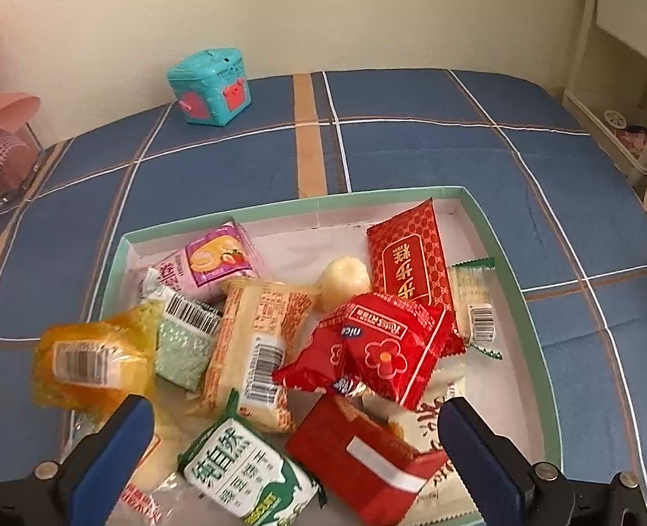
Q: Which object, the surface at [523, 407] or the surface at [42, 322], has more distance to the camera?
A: The surface at [42, 322]
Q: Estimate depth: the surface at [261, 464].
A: 141 millimeters
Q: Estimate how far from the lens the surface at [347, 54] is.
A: 447 millimeters
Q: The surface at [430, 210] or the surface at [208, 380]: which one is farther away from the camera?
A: The surface at [430, 210]
